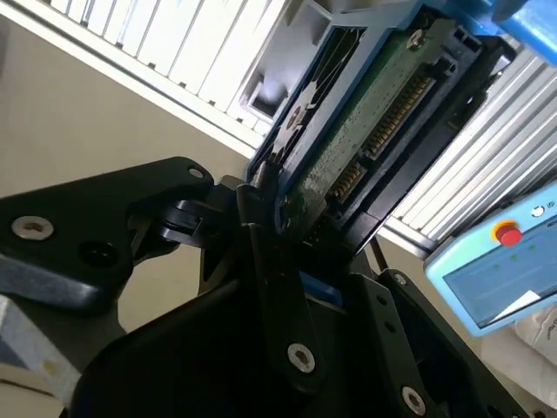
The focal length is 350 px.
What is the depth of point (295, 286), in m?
0.085
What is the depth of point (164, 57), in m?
0.409
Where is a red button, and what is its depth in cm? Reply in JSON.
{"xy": [507, 234], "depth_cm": 46.4}
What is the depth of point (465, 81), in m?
0.090
